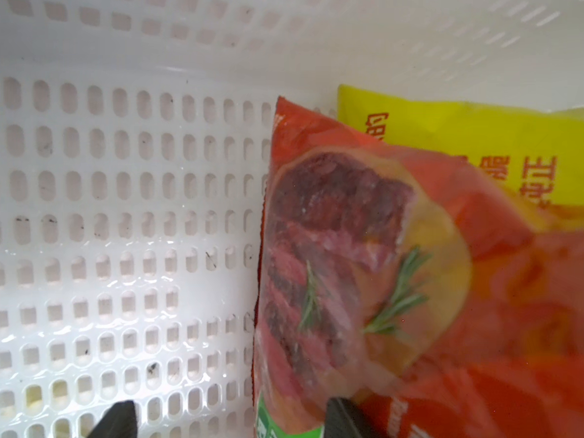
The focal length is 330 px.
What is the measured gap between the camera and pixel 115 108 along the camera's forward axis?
0.391 feet

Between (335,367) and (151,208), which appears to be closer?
(335,367)

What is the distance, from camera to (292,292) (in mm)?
111

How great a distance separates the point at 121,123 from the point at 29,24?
0.039m

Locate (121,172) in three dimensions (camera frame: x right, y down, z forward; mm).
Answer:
(-69, -18, 123)

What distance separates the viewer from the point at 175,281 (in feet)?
0.452

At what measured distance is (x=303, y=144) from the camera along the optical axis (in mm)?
119

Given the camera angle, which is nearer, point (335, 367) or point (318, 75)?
point (335, 367)

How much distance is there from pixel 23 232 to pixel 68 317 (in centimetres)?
3.5

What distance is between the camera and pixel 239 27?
117 millimetres

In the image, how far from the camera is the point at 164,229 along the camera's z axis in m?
0.134

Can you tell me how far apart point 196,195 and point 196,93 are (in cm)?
3.9

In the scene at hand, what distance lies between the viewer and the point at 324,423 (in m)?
0.099

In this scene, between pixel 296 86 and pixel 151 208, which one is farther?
pixel 296 86

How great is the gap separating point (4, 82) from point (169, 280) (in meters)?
0.091

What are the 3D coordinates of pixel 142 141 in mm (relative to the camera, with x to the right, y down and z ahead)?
(-61, -29, 126)

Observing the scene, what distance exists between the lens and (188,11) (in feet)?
0.348
